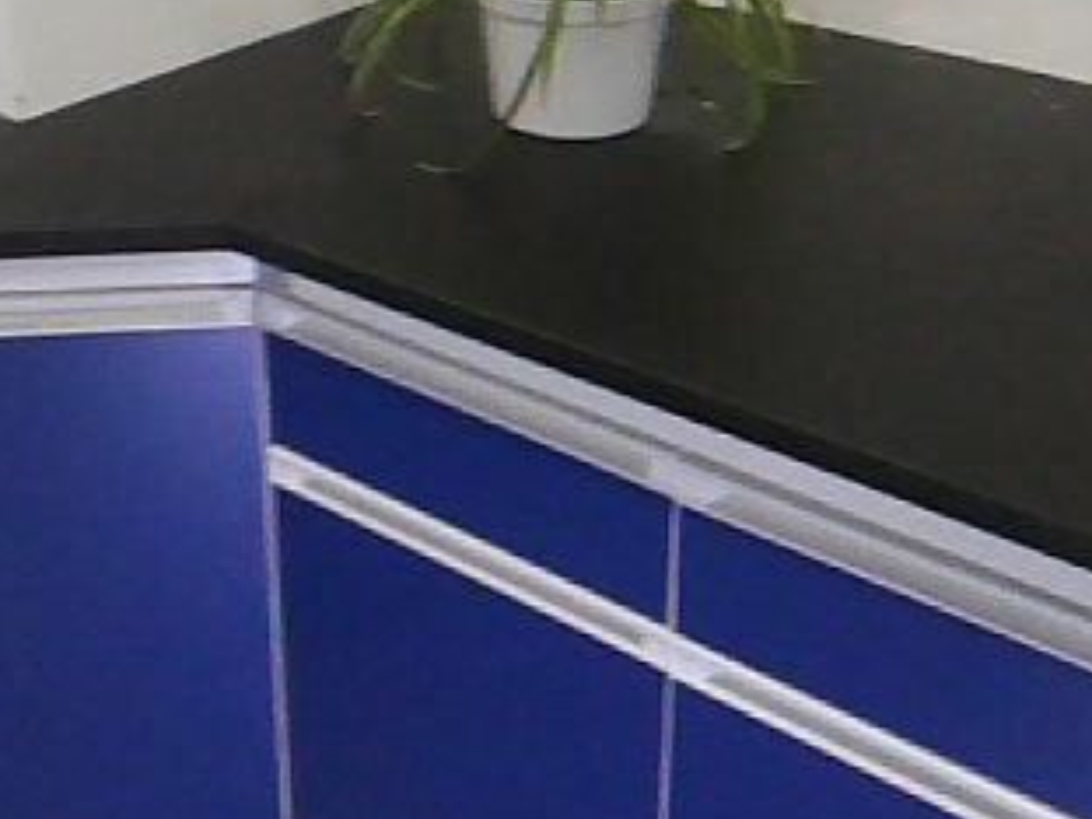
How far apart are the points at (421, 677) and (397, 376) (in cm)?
25.7
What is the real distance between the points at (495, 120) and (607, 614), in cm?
44.6
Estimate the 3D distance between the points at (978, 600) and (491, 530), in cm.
37.0
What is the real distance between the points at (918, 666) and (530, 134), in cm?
58.9
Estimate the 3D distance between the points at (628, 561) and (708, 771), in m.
0.16
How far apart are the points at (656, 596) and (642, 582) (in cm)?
1.3
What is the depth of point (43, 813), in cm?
155.8
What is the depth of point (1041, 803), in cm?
103.9
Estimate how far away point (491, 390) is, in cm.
120.1
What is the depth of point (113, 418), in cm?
139.8
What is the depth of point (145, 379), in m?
1.39
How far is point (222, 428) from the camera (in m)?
1.40
